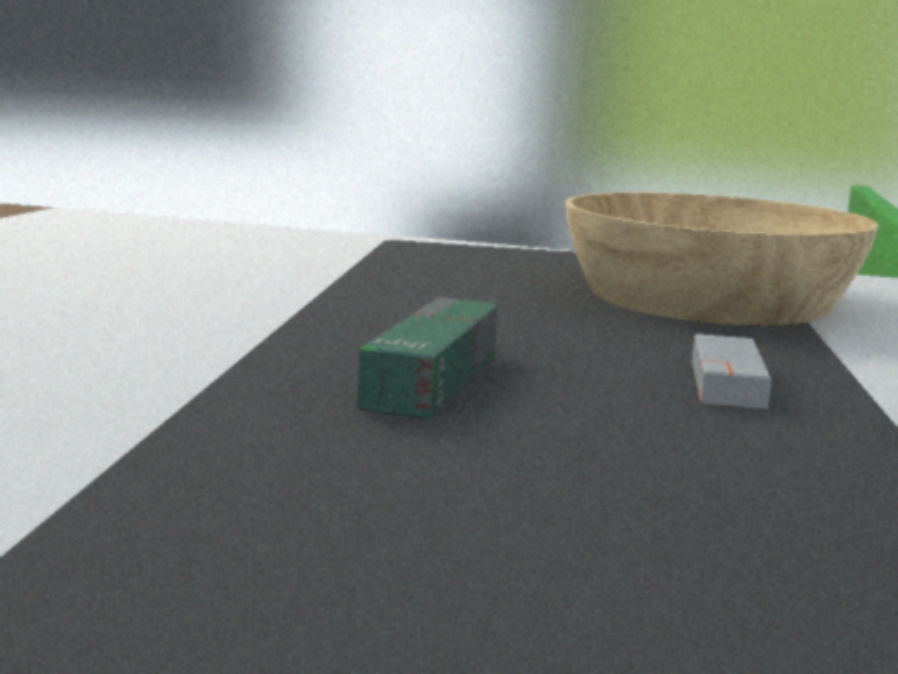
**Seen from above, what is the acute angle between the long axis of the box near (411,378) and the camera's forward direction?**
approximately 15°

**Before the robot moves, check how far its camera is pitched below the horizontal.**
approximately 14°

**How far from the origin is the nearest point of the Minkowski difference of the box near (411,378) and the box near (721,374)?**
approximately 7.5 cm

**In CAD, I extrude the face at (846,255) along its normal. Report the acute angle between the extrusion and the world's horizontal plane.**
approximately 15°

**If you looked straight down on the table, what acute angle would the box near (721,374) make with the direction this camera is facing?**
approximately 8°

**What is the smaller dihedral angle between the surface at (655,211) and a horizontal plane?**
approximately 76°

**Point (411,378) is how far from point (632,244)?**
approximately 18.7 cm

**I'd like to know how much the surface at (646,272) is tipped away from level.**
approximately 67°

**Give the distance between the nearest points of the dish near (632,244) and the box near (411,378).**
approximately 10.3 cm

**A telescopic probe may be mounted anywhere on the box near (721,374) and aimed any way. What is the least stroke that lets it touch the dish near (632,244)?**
approximately 6.6 cm

